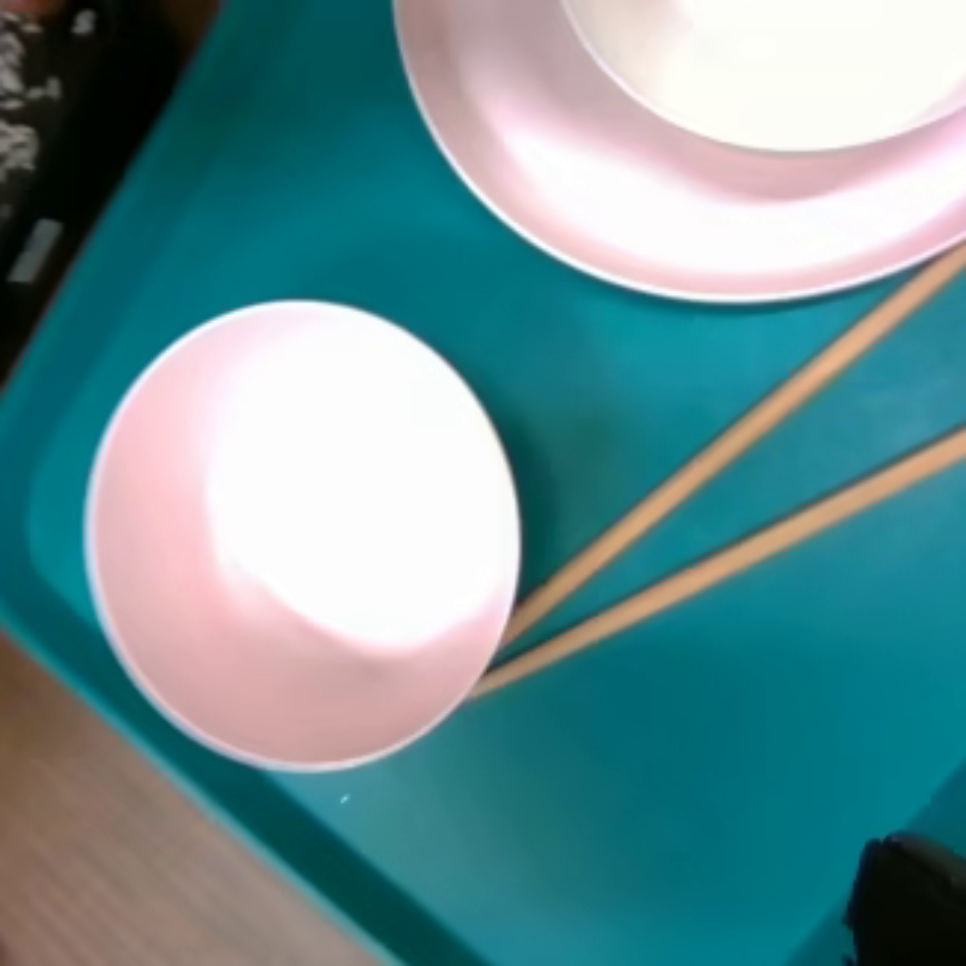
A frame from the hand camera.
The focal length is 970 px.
**Question:** Compute the lateral displacement of the teal plastic tray at (591, 857) from the center of the fingertips. Use m.
**Answer:** Should be 0.054 m right.

**Question:** Depth to the teal plastic tray at (591, 857), please. Use m.
**Answer:** I'd estimate 0.275 m.

